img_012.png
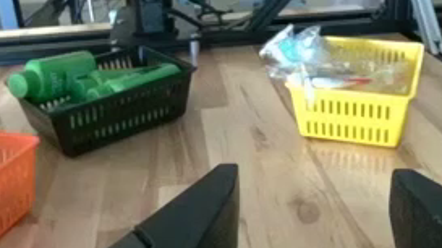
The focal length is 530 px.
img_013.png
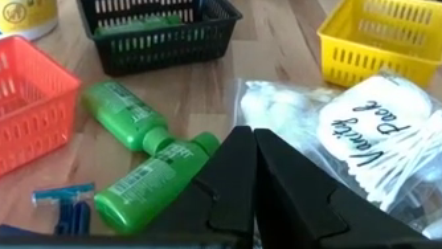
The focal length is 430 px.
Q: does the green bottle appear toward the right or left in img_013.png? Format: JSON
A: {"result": "left"}
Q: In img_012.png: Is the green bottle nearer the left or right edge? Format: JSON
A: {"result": "left"}
